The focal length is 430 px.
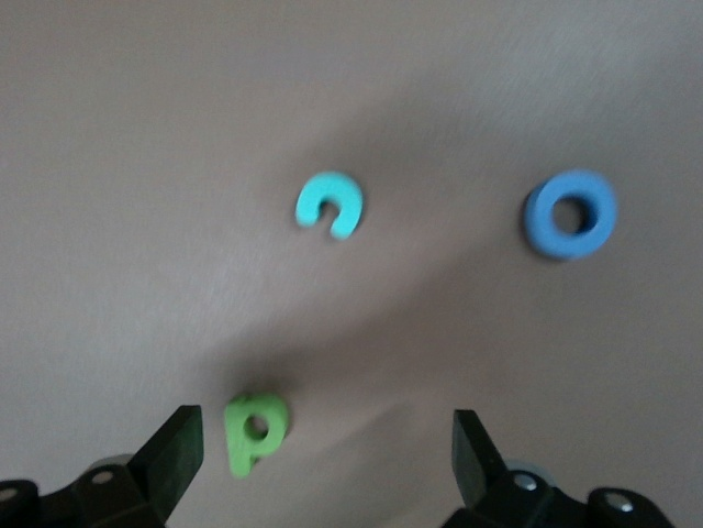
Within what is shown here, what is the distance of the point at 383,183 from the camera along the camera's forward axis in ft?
0.57

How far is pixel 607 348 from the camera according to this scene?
7.10 inches

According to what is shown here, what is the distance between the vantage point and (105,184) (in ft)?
0.57

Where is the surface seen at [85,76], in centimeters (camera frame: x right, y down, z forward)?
(-10.8, -7.7, 16.9)

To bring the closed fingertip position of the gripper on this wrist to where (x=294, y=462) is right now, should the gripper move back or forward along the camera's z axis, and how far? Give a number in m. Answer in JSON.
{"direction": "forward", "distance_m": 0.022}

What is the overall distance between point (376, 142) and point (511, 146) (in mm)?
55

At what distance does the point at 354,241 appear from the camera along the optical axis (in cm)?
17.6

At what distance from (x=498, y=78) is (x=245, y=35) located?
4.02 inches

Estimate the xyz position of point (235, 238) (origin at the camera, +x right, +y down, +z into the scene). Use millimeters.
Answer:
(-49, -13, 176)

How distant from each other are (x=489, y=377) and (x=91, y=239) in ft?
0.58

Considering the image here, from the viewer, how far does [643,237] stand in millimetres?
176

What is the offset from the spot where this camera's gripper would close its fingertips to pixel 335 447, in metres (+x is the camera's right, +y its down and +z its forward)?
(0.002, 0.016, 0.021)

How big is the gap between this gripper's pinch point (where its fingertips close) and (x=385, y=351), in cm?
3.9

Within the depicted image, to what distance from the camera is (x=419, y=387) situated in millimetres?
182

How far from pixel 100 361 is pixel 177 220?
0.07 m

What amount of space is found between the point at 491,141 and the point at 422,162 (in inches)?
1.15

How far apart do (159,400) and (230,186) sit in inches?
3.82

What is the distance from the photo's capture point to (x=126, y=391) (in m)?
0.18

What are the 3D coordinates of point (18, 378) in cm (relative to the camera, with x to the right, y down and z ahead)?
(-14.5, 4.7, 18.2)

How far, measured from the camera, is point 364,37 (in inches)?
6.61

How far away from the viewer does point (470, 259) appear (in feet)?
0.58

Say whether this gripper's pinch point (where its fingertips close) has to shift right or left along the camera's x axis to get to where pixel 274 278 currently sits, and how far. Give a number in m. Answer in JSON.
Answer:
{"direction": "left", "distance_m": 0.023}
